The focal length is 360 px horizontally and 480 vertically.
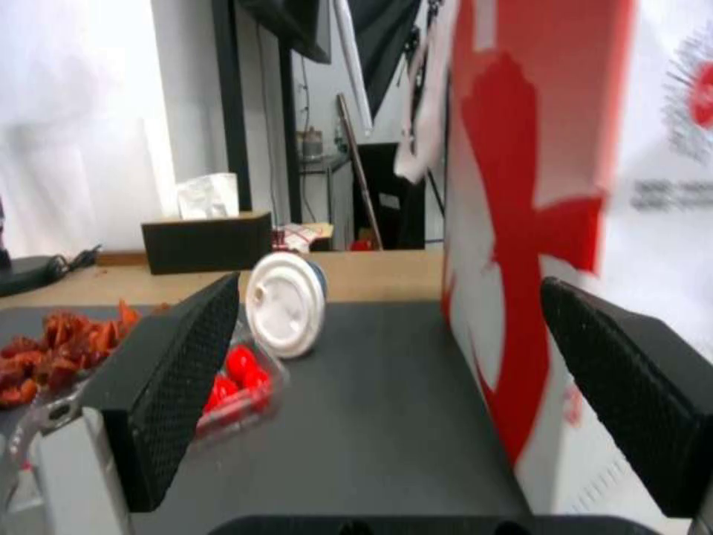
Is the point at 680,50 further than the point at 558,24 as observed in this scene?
No

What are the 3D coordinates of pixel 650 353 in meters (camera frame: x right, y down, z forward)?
(0.065, 0.014, 0.079)

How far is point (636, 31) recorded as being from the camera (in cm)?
15.3

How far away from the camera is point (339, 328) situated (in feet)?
1.565

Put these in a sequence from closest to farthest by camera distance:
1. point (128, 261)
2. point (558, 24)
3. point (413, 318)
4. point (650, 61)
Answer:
point (650, 61)
point (558, 24)
point (413, 318)
point (128, 261)

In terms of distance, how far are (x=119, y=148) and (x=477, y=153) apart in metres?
0.740

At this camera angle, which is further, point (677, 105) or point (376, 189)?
point (376, 189)

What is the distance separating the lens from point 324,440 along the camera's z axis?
0.998 ft

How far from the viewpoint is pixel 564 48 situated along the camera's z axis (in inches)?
7.00

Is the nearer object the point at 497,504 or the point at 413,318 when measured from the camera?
the point at 497,504

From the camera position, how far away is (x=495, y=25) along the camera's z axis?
22.9 cm

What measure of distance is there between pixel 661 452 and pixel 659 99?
141mm

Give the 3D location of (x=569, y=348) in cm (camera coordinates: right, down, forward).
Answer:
(6.4, 1.8, 10.8)

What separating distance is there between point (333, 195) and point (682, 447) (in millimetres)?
1858

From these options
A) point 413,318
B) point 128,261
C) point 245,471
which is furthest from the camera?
point 128,261

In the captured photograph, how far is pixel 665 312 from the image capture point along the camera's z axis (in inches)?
7.09

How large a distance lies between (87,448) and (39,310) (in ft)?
2.301

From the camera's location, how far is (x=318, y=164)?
5.938 ft

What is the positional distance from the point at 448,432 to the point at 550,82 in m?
0.213

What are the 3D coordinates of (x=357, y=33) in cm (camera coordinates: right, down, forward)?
(0.1, -57.6, 117.2)

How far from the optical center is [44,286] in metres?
0.691

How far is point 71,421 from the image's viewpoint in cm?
6.3

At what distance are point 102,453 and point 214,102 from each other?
3.254 ft
